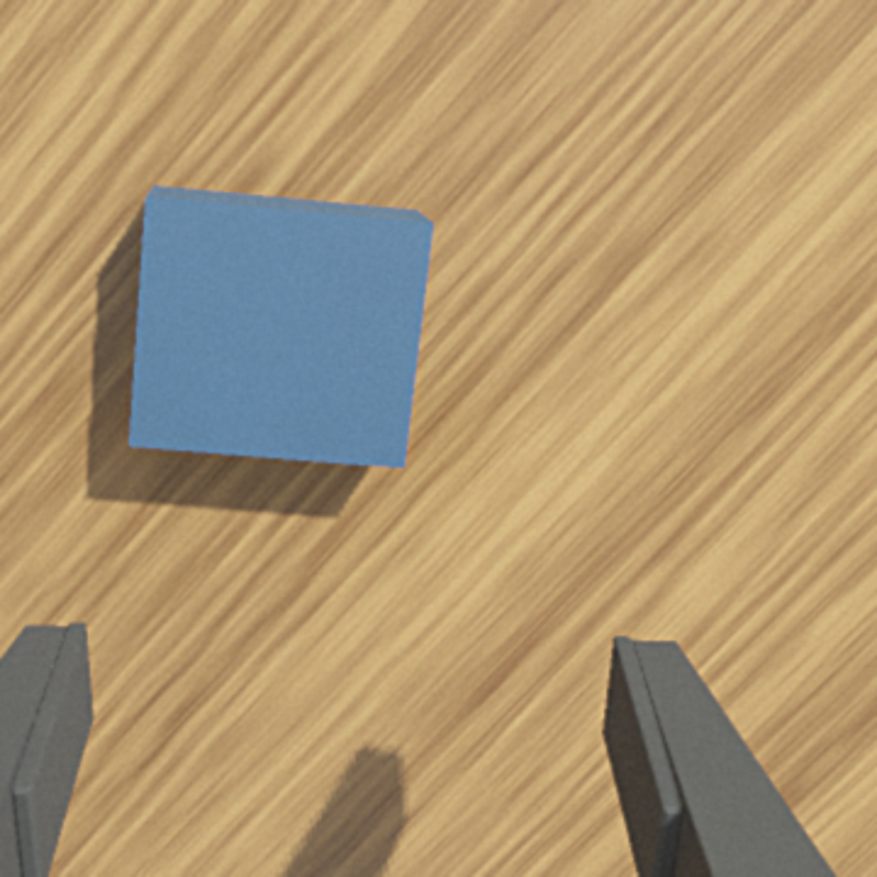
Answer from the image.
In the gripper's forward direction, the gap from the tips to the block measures 3.9 cm.
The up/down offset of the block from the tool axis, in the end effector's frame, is 3.1 cm up.
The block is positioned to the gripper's left.
